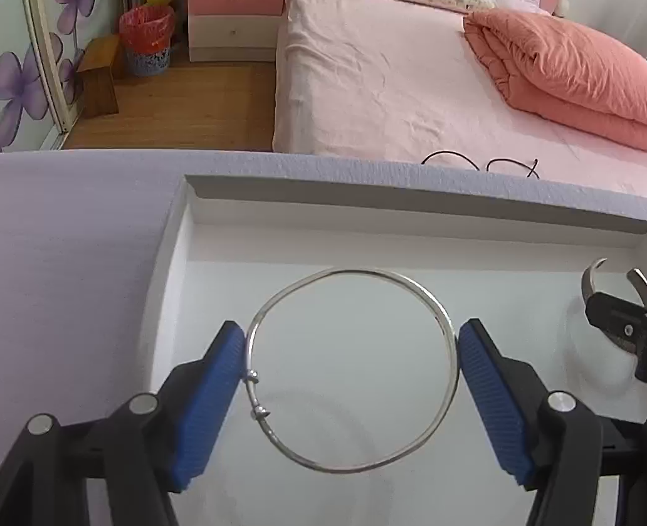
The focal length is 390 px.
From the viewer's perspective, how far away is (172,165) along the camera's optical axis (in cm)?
21.7

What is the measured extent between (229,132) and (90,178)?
120.5 cm

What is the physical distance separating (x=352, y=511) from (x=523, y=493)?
0.259 ft

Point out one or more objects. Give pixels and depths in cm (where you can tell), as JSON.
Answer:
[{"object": "thin silver bangle", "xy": [436, 318]}, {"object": "pink bed", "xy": [404, 73], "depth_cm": 90.6}, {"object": "white tray", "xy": [417, 206], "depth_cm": 19.3}]

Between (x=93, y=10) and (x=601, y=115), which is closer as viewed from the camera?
(x=601, y=115)

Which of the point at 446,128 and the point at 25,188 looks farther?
the point at 446,128

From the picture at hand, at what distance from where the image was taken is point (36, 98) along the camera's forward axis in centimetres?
98.4

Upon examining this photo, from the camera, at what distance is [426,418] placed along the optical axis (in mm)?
155

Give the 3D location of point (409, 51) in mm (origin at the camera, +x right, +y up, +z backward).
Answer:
(247, 622, -992)

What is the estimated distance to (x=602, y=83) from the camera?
0.771 m

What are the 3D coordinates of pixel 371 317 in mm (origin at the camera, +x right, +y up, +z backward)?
(22, -26, -178)

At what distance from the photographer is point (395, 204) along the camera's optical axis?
0.192 metres

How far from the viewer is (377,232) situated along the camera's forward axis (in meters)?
0.198

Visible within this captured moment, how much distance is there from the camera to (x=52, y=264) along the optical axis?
169 millimetres

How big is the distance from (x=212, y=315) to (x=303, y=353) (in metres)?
0.044

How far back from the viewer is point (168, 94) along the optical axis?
4.623 ft
